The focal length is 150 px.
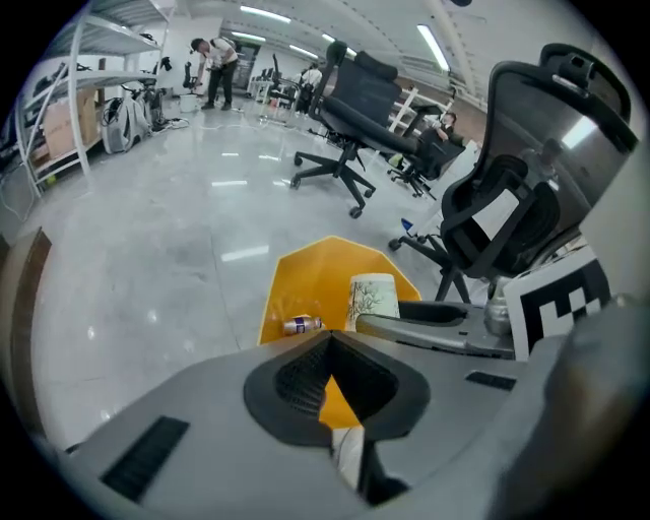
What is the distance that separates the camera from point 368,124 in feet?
1.710

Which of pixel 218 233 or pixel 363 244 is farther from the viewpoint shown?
pixel 363 244

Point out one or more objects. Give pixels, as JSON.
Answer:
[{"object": "person", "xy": [216, 67]}]

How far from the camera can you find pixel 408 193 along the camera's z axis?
1938mm

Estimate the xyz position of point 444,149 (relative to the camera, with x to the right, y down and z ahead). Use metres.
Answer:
(1.648, -1.515, 1.553)

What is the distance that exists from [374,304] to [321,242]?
0.108 meters

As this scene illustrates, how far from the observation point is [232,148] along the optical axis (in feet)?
2.874

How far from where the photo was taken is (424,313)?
165 mm

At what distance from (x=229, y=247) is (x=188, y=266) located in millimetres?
142

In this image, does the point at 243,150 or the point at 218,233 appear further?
the point at 243,150

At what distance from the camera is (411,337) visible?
3.68 inches

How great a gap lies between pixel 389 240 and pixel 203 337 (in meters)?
0.945

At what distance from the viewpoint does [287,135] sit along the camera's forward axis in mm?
1526

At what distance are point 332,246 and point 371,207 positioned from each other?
3.106 ft

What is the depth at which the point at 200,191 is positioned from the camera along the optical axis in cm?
54.0

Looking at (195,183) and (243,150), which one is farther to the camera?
(243,150)

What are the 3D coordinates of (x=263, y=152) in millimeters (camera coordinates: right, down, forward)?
(-480, -803, 986)

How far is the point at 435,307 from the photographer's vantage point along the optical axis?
0.515 feet
